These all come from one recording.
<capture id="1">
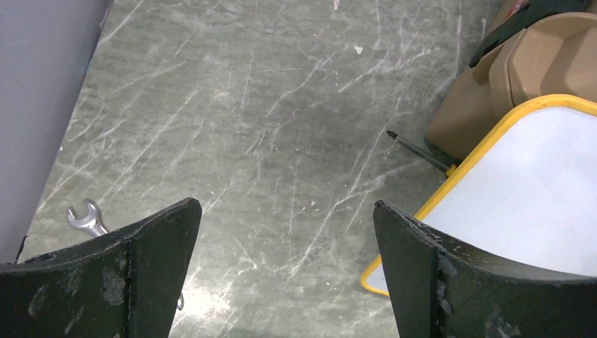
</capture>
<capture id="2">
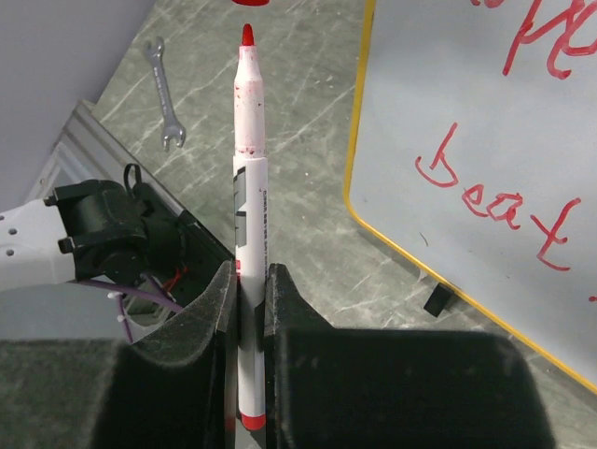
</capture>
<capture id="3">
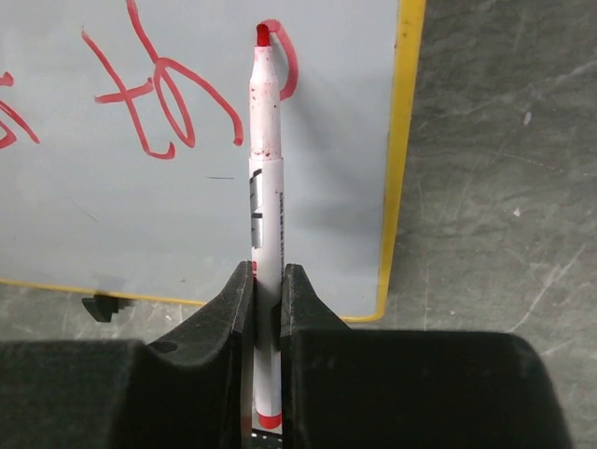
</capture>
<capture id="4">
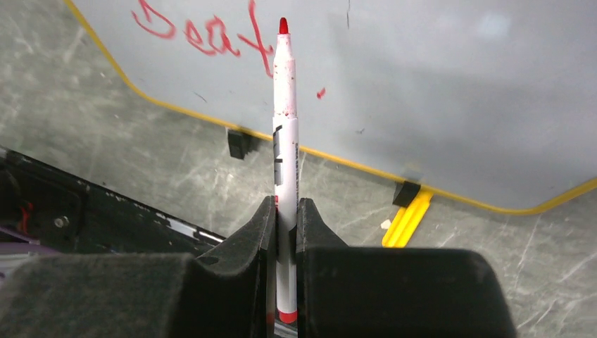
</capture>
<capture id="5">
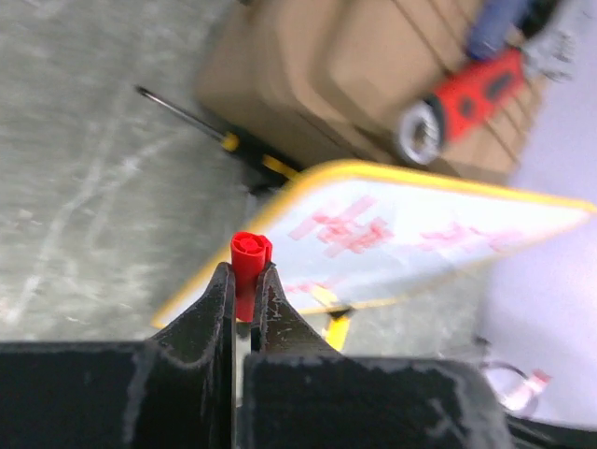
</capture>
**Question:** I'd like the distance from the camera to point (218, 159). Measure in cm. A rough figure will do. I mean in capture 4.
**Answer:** The camera sees point (218, 159) at a depth of 30 cm.

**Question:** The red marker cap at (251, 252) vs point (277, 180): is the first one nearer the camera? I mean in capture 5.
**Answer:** Yes

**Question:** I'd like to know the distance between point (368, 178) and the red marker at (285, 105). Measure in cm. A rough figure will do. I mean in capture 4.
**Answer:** Point (368, 178) and the red marker at (285, 105) sit about 18 cm from each other.

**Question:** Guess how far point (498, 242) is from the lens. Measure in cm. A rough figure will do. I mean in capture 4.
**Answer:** The image puts point (498, 242) at a depth of 26 cm.

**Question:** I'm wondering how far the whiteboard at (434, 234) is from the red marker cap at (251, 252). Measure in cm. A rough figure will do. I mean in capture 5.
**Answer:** From the red marker cap at (251, 252) to the whiteboard at (434, 234) it is 23 cm.

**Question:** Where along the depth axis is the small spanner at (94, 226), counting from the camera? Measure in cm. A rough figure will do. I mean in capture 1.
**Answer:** The distance between the lens and the small spanner at (94, 226) is 35 cm.

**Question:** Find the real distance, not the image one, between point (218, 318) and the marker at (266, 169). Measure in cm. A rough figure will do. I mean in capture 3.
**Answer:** The real-world distance between point (218, 318) and the marker at (266, 169) is approximately 4 cm.

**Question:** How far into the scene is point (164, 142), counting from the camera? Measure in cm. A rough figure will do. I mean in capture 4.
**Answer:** Point (164, 142) sits 31 cm from the camera.

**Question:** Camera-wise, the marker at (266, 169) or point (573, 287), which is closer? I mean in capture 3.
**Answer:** Weighing the marker at (266, 169) against point (573, 287) for camera distance, the nearer is the marker at (266, 169).

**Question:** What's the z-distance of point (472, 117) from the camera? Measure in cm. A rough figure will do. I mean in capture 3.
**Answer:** Seen from the camera, point (472, 117) lies at a depth of 30 cm.

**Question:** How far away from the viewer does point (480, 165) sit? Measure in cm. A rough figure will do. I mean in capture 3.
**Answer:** Point (480, 165) lies at roughly 30 cm from the camera.

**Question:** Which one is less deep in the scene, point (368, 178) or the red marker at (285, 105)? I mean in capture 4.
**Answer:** Of point (368, 178) and the red marker at (285, 105), the lower depth value goes to the red marker at (285, 105).

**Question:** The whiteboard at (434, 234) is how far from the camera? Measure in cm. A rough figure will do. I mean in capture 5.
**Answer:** The estimated depth of the whiteboard at (434, 234) from the camera is 32 cm.

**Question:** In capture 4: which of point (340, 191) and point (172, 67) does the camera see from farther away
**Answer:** Comparing how far point (340, 191) and point (172, 67) are from the camera, the farther is point (340, 191).

